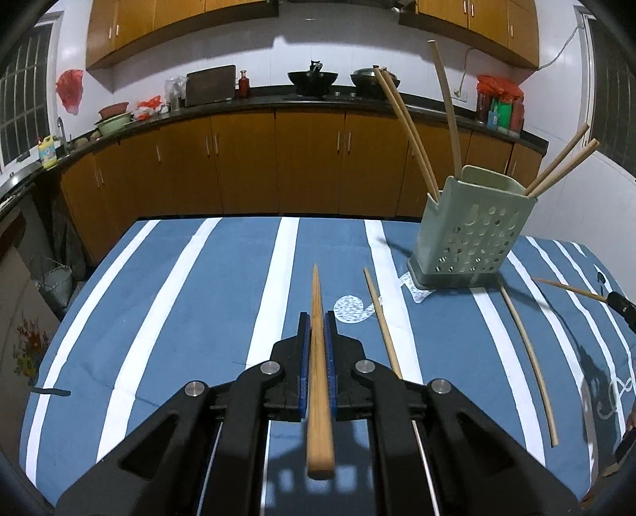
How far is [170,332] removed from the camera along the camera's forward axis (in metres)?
0.21

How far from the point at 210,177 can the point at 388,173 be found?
3.560 feet

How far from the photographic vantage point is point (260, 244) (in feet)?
1.09

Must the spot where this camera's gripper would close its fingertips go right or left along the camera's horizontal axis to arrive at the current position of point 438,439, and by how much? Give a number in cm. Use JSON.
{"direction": "right", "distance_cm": 3.5}

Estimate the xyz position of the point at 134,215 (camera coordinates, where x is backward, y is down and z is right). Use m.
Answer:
(-1.471, -0.322, -1.390)

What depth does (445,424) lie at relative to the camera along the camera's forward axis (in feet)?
0.16

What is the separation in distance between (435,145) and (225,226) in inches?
52.99

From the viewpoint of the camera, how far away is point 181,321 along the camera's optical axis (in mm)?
228

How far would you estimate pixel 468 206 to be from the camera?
20.2cm

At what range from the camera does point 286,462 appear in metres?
0.13

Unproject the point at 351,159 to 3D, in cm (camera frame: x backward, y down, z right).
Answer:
(-131.2, -56.0, 19.8)

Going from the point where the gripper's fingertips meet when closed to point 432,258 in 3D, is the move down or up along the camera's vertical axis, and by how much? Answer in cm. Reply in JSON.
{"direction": "up", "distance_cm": 3.4}

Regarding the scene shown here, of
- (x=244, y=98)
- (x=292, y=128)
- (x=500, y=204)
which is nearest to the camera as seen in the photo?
(x=500, y=204)

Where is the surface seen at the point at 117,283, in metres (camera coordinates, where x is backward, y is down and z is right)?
(-0.259, 0.036, -0.280)

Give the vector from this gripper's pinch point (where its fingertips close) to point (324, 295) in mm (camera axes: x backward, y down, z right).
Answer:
(-139, 6, 8)

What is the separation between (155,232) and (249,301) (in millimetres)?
244

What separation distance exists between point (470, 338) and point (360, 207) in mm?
1360

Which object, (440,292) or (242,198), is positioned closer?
(440,292)

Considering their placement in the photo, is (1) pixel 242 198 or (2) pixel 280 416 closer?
(2) pixel 280 416

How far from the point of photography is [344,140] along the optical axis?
1238mm

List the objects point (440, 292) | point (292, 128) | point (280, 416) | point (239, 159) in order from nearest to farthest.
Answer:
point (280, 416), point (440, 292), point (292, 128), point (239, 159)

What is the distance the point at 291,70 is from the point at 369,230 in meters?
1.69

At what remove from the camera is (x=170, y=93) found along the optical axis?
4.372 feet

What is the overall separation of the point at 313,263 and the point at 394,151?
4.018 feet

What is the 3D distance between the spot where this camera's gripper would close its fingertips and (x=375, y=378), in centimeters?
6.2

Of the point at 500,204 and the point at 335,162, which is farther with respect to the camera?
the point at 335,162

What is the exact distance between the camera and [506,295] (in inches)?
10.22
